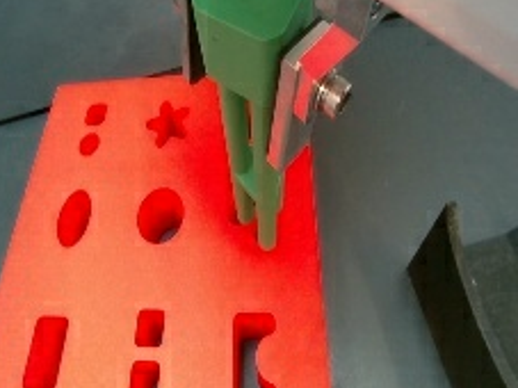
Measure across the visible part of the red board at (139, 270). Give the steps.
Real span ≈ 22.7 cm
Edges: (3, 270), (318, 270)
Apparent span = 318 - 3 = 315 px
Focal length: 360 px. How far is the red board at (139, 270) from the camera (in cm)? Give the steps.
Depth = focal length · real span / apparent span = 360 · 22.7 / 315 = 25.9 cm
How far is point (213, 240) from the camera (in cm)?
25.2
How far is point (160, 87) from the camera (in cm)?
32.1
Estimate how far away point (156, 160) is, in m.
0.287
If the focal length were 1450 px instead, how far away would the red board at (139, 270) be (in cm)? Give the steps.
Depth = focal length · real span / apparent span = 1450 · 22.7 / 315 = 104.5 cm
